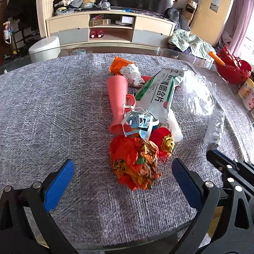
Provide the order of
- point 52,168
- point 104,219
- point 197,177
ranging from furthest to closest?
point 52,168 → point 104,219 → point 197,177

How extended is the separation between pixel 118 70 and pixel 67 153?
17.8cm

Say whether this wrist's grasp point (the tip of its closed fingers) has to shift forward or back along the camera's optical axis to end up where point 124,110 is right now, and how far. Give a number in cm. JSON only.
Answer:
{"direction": "forward", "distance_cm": 2.7}

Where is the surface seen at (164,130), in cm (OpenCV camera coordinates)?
(4.5, 0.4, 14.2)

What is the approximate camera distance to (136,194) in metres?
0.125

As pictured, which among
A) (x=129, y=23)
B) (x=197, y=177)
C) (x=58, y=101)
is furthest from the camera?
(x=129, y=23)

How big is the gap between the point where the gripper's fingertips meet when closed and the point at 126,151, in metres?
0.013

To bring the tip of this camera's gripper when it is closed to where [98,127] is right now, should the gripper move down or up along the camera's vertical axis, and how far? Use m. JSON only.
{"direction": "up", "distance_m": 0.033}

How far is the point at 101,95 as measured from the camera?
0.650 feet

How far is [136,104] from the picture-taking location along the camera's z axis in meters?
0.176

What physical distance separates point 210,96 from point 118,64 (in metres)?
0.214

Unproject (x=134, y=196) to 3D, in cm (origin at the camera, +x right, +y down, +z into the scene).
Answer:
(0.9, 8.1, 12.3)

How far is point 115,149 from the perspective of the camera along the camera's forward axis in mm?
133

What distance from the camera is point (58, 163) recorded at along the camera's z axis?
0.129m

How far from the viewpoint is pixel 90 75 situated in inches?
8.83

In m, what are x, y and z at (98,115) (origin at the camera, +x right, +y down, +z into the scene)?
(-0.042, -0.018, 0.176)

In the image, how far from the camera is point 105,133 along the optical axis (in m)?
0.162

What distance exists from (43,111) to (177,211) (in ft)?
0.821

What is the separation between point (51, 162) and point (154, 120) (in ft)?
0.471

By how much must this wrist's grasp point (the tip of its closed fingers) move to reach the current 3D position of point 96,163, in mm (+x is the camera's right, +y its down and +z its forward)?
(-34, 11, 8)

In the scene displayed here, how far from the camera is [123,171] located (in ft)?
0.360

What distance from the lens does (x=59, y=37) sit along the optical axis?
91.0cm

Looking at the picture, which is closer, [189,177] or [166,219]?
[189,177]

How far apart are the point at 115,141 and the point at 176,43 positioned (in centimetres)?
154.2

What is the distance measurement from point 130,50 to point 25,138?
0.371m

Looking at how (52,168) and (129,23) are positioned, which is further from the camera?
(129,23)

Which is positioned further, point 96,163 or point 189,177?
point 96,163
